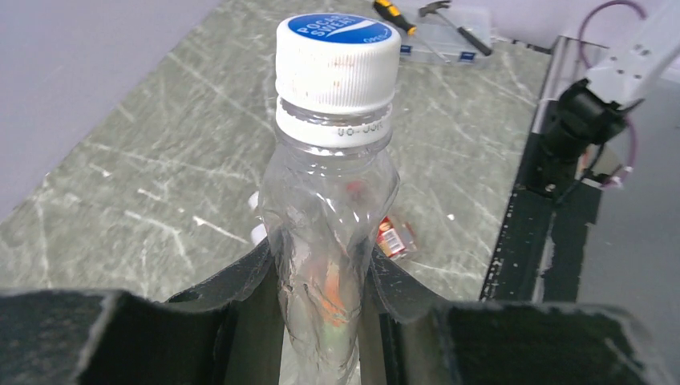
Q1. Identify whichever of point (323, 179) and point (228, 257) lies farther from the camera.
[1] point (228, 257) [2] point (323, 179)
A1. 1

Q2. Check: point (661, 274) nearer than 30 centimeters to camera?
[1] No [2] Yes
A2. 1

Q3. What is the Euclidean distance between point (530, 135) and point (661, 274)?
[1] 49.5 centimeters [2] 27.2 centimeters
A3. 2

